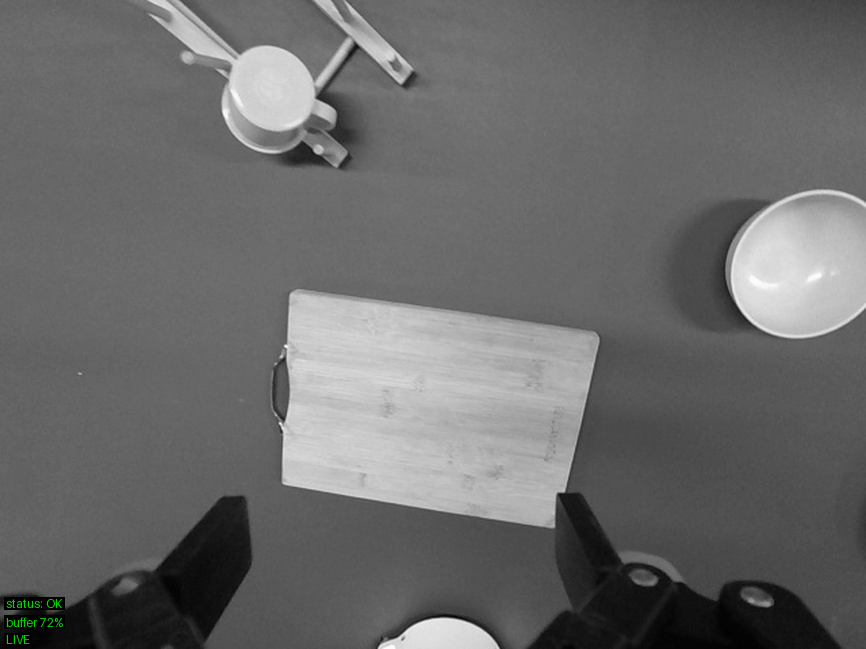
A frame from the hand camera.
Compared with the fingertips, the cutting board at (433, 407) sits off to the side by 0.6 centimeters right.
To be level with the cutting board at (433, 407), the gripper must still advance 41.1 centimeters.
